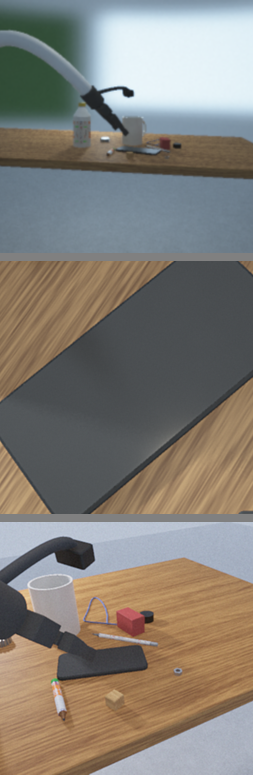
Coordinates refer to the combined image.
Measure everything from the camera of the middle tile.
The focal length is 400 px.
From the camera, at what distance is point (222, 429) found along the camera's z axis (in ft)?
0.647

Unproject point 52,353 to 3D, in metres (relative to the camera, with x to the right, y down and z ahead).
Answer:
(-0.041, -0.019, 0.225)

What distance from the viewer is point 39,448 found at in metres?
0.203

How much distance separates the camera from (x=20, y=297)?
0.238 m

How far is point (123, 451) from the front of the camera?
0.640ft

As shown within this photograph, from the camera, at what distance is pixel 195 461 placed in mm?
196

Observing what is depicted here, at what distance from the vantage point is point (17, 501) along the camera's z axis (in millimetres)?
207

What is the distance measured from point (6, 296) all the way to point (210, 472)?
0.506 ft

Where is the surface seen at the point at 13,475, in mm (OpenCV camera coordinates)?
(-59, 46, 211)

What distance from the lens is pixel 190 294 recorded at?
0.691 feet

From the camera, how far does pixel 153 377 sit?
0.663ft
